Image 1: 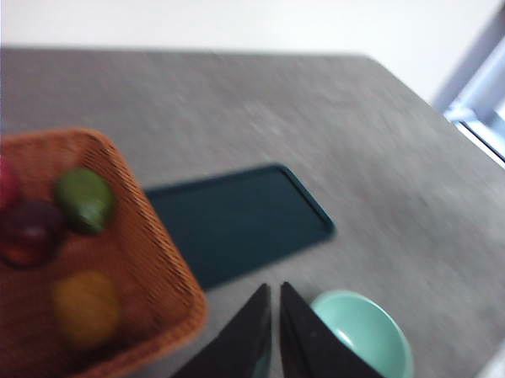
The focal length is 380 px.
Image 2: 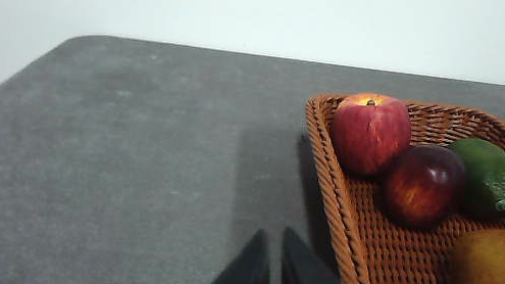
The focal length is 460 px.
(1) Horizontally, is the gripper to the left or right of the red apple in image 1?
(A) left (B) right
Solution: (B)
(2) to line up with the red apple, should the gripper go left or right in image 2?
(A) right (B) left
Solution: (A)
